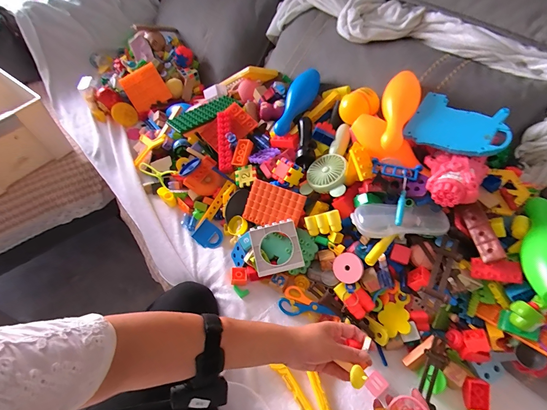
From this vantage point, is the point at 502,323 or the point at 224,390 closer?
the point at 224,390

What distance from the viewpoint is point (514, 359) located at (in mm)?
454

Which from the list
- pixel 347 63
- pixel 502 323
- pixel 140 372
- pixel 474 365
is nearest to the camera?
pixel 140 372

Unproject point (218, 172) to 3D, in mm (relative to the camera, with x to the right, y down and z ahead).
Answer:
(-133, -78, 702)

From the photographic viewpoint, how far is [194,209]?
2.381 ft

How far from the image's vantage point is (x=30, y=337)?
24.0 centimetres

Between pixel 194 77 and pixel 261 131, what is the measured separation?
0.463 m

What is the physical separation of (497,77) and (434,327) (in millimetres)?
487

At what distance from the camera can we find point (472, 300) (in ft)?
1.656

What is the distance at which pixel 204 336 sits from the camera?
0.355m

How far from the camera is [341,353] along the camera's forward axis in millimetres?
429

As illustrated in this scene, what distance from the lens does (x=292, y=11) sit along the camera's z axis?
84.7 cm

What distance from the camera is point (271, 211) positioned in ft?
2.071

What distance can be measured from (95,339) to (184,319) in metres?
0.095

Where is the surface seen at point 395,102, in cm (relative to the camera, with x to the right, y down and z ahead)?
(22.6, -19.0, 54.2)

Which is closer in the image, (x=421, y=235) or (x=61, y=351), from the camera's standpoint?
(x=61, y=351)

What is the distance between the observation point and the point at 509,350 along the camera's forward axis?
0.473 m

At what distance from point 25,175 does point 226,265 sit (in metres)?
0.660

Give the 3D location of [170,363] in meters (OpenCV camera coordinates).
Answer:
(-0.117, 0.179, 0.333)

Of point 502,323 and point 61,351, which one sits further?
point 502,323

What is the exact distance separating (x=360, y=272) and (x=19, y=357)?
1.546 feet

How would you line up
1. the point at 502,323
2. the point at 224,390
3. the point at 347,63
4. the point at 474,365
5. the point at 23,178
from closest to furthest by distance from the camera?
the point at 224,390 < the point at 502,323 < the point at 474,365 < the point at 347,63 < the point at 23,178

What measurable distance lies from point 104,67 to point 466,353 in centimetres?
144.7
